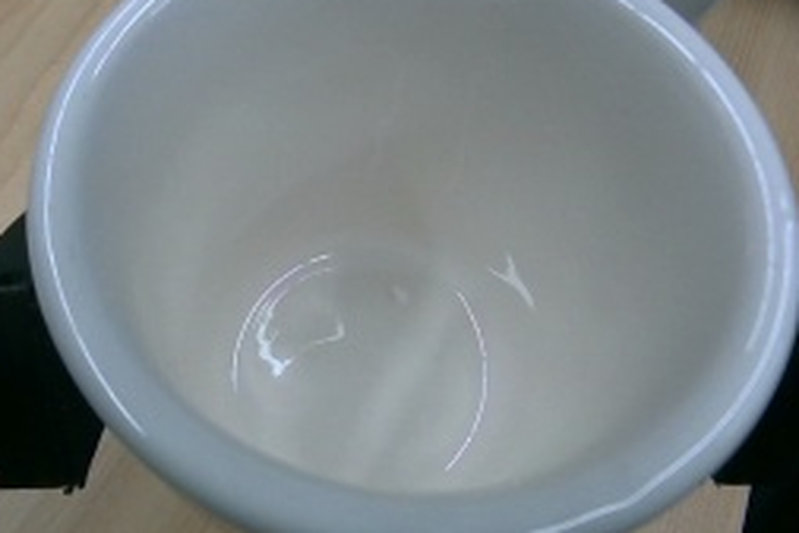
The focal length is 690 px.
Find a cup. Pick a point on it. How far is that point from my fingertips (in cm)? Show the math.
Where the fingertips would meet: pixel (355, 201), depth ≈ 10.8 cm
Cup: pixel (415, 216), depth ≈ 11.9 cm
Ahead = object depth - fingertip depth = 11.9 - 10.8 = 1.1 cm
Right of the fingertips ≈ 1.1 cm
Down from the fingertips ≈ 0.2 cm
Straight-line distance = √(ahead² + right² + down²) = √(1.1² + 1.1² + 0.2²) = 1.6 cm
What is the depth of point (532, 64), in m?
0.10
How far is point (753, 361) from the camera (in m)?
0.07
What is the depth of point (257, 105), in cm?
10.1
